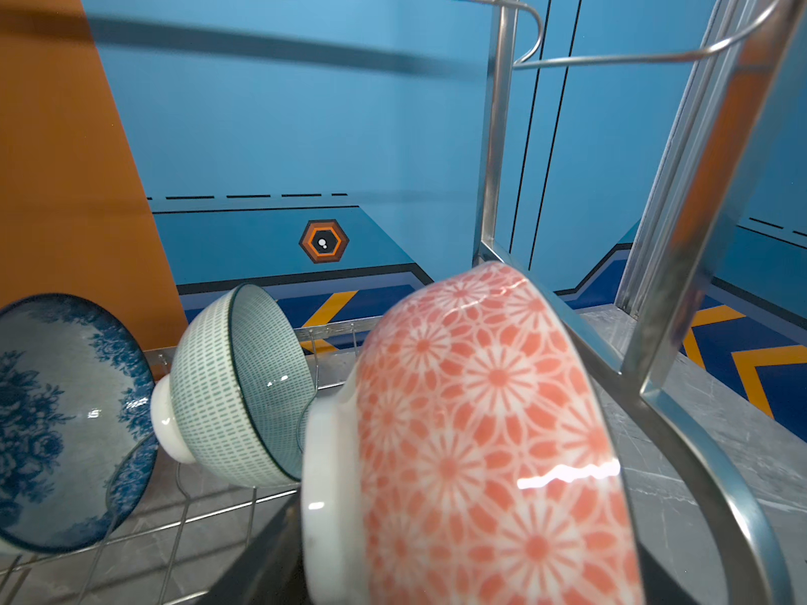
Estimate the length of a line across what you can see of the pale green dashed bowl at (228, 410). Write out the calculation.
Real span ≈ 10.2 cm
Edge pixels: (219, 476), (253, 285)
Span in the image = sqrt((253 - 219)^2 + (476 - 285)^2) = 194 px
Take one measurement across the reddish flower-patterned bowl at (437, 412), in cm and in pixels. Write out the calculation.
Real span ≈ 6.1 cm
Edge pixels: (307, 434), (607, 433)
Span in the image = sqrt((607 - 307)^2 + (434 - 433)^2) = 300 px
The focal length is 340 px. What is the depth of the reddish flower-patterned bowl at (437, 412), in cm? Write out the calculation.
Depth = focal length * real span / span in the image = 340 * 6.1 / 300 = 6.9 cm
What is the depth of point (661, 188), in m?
0.470
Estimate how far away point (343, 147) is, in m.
0.318
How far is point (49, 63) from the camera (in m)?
0.227
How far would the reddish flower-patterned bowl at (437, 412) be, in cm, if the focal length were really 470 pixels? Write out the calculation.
Depth = focal length * real span / span in the image = 470 * 6.1 / 300 = 9.6 cm
